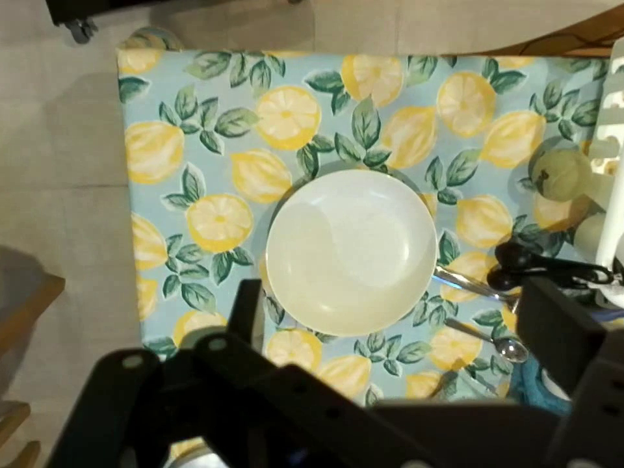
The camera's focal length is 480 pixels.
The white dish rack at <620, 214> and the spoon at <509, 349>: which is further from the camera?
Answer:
spoon
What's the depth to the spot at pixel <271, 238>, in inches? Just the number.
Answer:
22.7
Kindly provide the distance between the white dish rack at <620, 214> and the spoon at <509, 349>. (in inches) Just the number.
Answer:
9.9
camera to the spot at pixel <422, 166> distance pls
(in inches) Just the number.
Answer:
23.8
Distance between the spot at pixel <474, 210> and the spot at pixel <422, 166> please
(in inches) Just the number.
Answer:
3.7
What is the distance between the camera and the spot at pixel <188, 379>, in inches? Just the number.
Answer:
4.3
